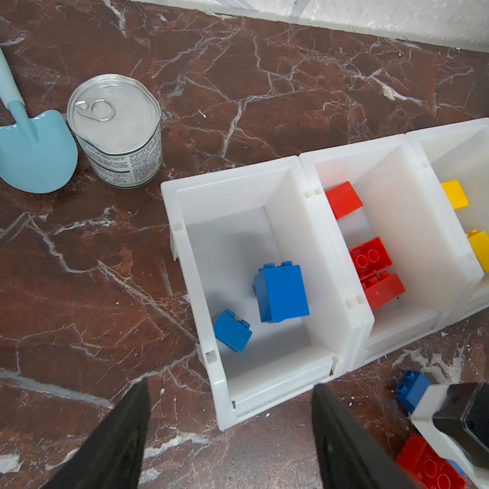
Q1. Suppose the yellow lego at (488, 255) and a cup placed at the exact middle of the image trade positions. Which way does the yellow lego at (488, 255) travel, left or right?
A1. Left

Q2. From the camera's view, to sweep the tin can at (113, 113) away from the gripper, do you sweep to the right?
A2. No

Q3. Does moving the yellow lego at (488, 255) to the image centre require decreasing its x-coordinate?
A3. Yes

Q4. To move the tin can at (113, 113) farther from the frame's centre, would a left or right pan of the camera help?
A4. Right

